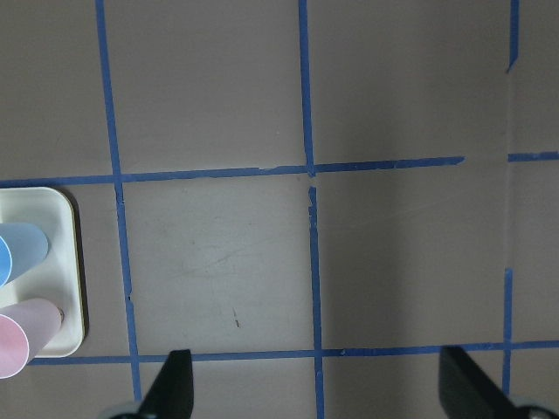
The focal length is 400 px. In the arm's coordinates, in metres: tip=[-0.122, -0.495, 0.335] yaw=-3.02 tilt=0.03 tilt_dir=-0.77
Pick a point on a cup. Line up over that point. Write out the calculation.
Cup: pixel (30, 322)
Spot straight below the gripper: (299, 232)
Error right in the picture ~ -0.308 m
Error up in the picture ~ -0.090 m
Picture right, in the arm's axes = (cos(yaw), sin(yaw)) = (cos(-3.02), sin(-3.02)) = (-0.993, -0.121)
Picture up, in the arm's axes = (-sin(yaw), cos(yaw)) = (0.121, -0.993)
Move = error right * picture right + error up * picture up = -0.308 * (-0.993, -0.121) + (-0.090) * (0.121, -0.993) = (0.295, 0.127) m
New position = tip + move = (-0.122, -0.495) + (0.295, 0.127) = (0.173, -0.368) m
Length of the move = sqrt(0.295**2 + 0.127**2) = 0.321 m
Lined up already (within 0.02 m)? 0.321 >= 0.02, so no
